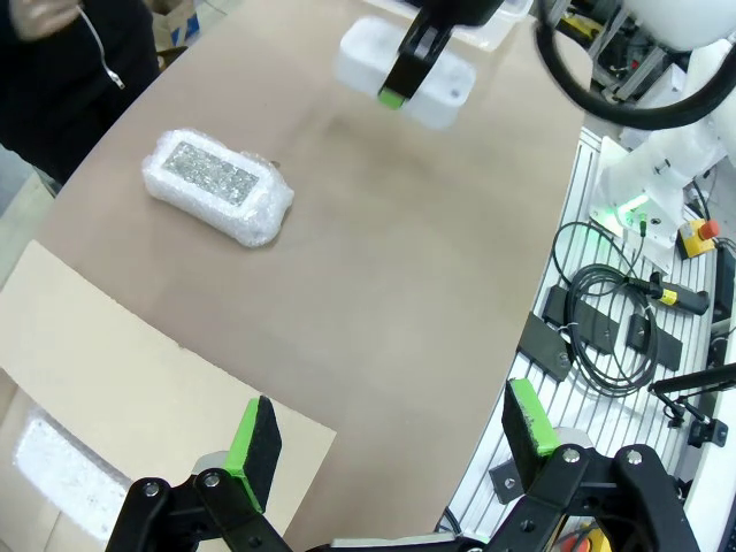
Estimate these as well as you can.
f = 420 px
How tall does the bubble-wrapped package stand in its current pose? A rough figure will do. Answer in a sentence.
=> In this pose, the height of the bubble-wrapped package is 5cm.
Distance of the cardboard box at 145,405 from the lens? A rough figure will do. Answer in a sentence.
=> The range from the camera to the cardboard box at 145,405 is 29cm.
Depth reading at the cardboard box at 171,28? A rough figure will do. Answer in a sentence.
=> The photo places the cardboard box at 171,28 at a depth of 151cm.
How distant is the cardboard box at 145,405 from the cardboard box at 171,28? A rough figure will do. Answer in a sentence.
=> The Euclidean distance from the cardboard box at 171,28 to the cardboard box at 145,405 measures 190cm.
